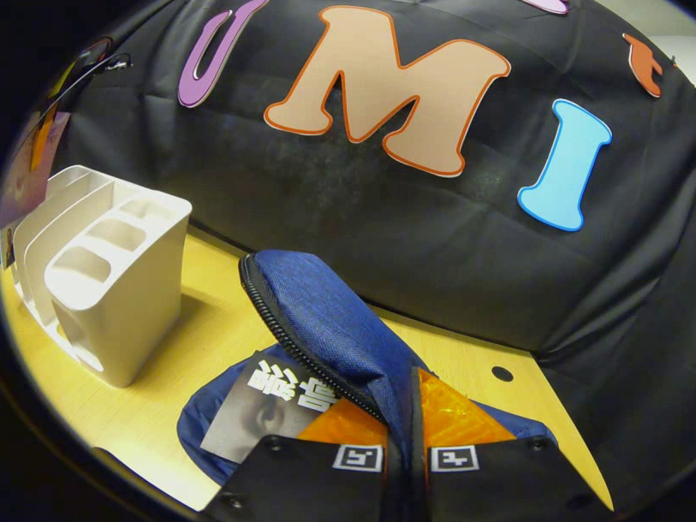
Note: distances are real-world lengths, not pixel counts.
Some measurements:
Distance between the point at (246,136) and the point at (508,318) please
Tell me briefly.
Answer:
Roughly 0.686 m.
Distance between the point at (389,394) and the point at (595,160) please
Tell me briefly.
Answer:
Roughly 0.604 m.
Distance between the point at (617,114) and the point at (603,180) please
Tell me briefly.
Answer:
Roughly 0.206 m.
